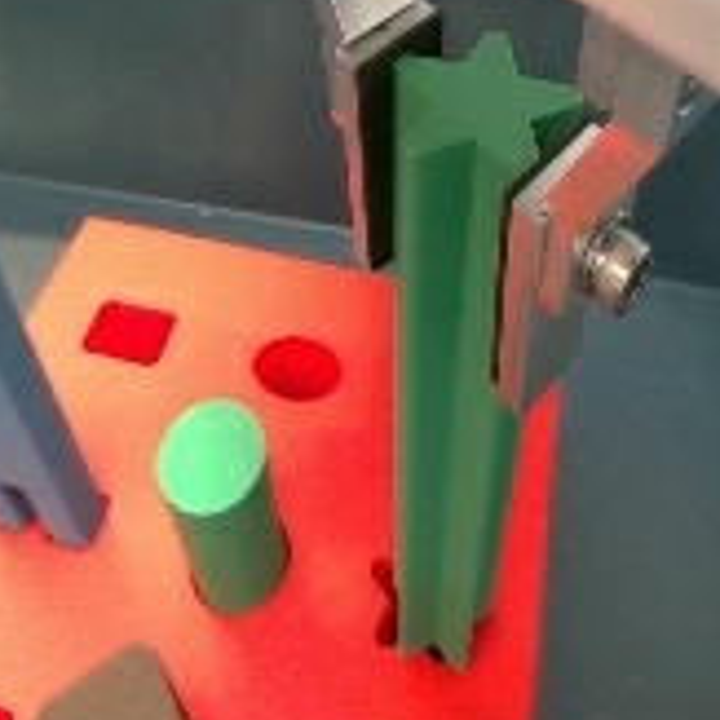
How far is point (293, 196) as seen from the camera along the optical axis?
41.2cm

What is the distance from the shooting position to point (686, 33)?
6.9cm

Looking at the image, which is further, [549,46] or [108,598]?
[549,46]

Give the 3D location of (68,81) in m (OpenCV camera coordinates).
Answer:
(-0.162, -0.116, 0.411)

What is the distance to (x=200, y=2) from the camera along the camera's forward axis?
1.230 feet

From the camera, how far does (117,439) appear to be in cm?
27.9

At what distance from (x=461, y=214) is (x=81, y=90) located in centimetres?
33.9

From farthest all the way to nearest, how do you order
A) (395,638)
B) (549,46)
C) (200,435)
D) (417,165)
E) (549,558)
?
(549,46) > (549,558) > (395,638) > (200,435) > (417,165)

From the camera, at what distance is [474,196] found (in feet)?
0.437

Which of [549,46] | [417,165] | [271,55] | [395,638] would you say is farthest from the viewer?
[271,55]

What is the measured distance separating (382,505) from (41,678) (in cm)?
12.2

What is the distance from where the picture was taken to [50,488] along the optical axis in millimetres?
233

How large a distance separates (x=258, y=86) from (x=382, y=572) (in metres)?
0.226

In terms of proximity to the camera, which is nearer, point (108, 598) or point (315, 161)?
point (108, 598)

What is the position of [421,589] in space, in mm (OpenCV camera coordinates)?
(19, 53, 206)

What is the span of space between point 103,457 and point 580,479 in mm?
209

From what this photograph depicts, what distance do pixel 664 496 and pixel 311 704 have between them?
18.8 cm

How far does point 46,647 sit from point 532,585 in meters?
0.167

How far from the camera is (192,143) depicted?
411mm

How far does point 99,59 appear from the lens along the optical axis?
1.316 feet

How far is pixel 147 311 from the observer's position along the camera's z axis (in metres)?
0.316

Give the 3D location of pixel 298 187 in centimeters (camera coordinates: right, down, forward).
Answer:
(-3.4, -7.4, 40.8)

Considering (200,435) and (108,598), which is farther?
(108,598)
